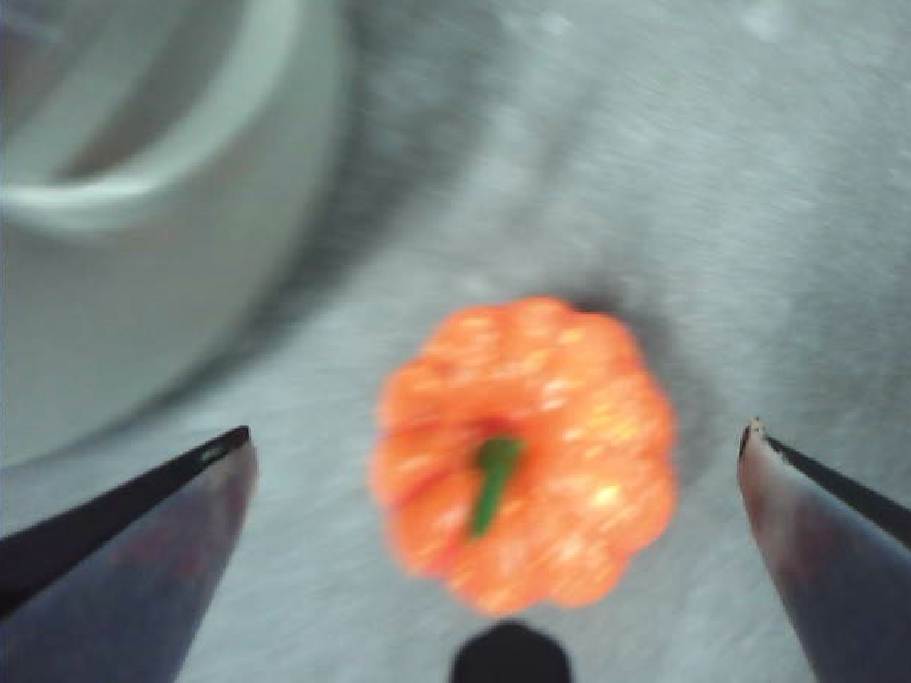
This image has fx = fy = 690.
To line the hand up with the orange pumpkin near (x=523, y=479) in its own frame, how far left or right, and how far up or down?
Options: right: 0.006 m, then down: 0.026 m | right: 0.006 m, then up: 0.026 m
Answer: right: 0.006 m, then down: 0.026 m
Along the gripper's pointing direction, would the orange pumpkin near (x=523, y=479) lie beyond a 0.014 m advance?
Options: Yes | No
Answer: Yes
